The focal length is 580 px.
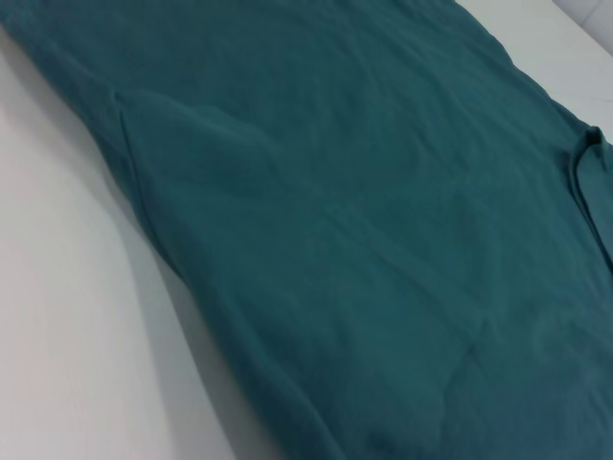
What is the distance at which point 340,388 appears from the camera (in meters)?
0.23

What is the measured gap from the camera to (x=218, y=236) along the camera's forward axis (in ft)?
0.86

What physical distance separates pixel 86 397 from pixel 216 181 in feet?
0.41

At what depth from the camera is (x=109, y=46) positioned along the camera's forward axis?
330 mm

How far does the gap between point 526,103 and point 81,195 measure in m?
0.44

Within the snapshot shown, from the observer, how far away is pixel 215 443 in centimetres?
20.7

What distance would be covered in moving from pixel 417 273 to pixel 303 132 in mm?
113

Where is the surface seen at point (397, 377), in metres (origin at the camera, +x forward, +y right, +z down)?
(0.254, 0.042, 0.062)

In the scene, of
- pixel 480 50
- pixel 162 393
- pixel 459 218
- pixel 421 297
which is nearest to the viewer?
pixel 162 393

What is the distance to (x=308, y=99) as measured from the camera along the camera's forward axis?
38.9 cm

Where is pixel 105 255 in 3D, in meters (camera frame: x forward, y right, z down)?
(0.240, -0.080, 0.009)

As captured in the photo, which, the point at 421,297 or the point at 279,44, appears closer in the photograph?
the point at 421,297

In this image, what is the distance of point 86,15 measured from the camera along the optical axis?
0.34 m

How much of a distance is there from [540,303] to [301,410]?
0.19 metres

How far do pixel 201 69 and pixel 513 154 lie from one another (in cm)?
25.8

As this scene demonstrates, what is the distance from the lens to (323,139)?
0.36 m

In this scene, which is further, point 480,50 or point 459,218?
point 480,50

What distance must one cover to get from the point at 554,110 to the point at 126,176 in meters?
0.45

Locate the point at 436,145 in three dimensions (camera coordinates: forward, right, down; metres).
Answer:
(0.422, 0.098, -0.064)

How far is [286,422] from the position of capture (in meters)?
0.22

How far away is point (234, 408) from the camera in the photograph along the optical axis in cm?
22.0

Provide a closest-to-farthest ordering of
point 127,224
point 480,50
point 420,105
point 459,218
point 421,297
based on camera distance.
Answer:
point 127,224
point 421,297
point 459,218
point 420,105
point 480,50

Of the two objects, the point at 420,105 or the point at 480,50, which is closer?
the point at 420,105
